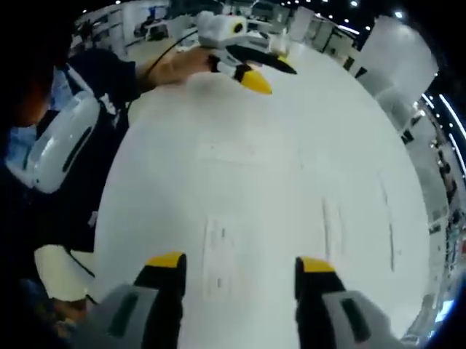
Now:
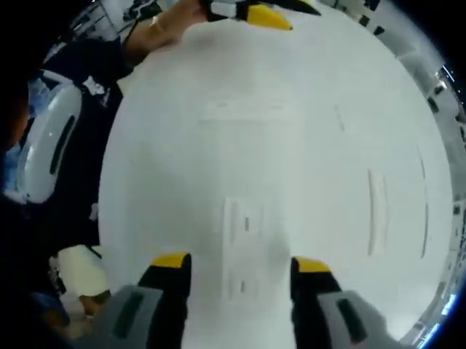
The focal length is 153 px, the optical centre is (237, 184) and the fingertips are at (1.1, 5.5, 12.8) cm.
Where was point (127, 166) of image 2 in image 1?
[130, 182]
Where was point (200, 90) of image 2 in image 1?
[197, 131]
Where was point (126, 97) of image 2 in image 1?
[134, 124]
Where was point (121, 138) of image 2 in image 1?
[126, 157]
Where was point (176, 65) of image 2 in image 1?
[180, 104]
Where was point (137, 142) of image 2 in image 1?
[141, 163]
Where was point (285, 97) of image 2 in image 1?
[262, 145]
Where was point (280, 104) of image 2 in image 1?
[258, 150]
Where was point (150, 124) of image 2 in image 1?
[154, 151]
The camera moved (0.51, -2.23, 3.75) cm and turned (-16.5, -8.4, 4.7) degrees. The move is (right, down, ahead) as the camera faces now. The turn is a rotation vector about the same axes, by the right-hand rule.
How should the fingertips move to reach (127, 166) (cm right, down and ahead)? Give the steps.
Same point in image 1: (130, 182)
Lens distortion: large, but it mostly cancels out here
Corrected for the turn = (130, 182) rotated by (16.5, 8.4, -4.7) degrees = (156, 146)
Shift in x = 156 − 127 = 29 px
Pixels from centre = 156 − 237 = -81 px
Depth = (focal length × move right − pixels from centre × move ahead) ÷ shift = (153 × 0.51 − (-81) × 3.75) ÷ 29 = (78.03 − (-303.75)) ÷ 29 = 381.78 ÷ 29 = 13.2 cm
Right of the camera ≈ -11.9 cm
Down from the camera ≈ -1.9 cm
From the fingertips = (right, down, depth) − fingertips = (-11.9, -1.9, 13.2) − (1.1, 5.5, 12.8) = (-13.0, -7.4, 0.4) cm
Is that point where the fingertips would close? no
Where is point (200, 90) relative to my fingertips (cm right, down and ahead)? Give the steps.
Same point in image 1: (197, 131)
Lens distortion: too large to triangulate
Depth by eye ≈ 14.4 cm
Right of the camera ≈ -4.2 cm
Down from the camera ≈ -10.5 cm
From the fingertips = (right, down, depth) − fingertips = (-4.2, -10.5, 14.4) − (1.1, 5.5, 12.8) = (-5.3, -16.0, 1.6) cm
Is that point where the fingertips would close? no
